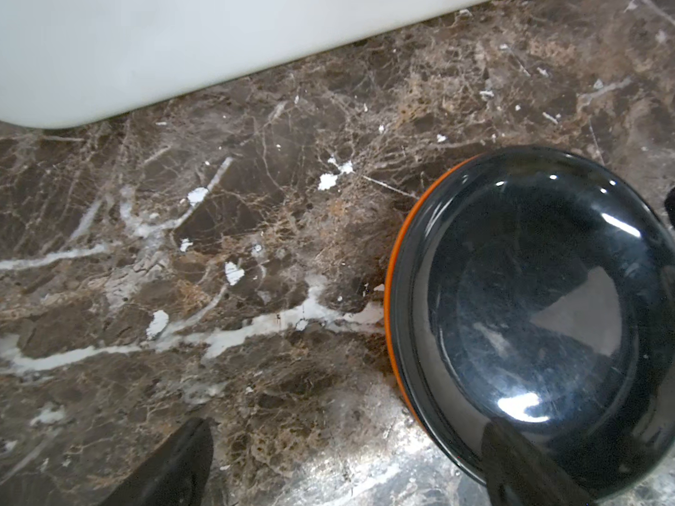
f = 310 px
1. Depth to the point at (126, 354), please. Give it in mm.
141 mm
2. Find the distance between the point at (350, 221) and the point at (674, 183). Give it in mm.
200 mm
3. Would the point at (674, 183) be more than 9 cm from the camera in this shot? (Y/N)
Y
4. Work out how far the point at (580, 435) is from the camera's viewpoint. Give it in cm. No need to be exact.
13 cm
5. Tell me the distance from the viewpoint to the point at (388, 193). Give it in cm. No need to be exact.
16 cm
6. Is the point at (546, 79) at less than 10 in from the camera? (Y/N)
Y
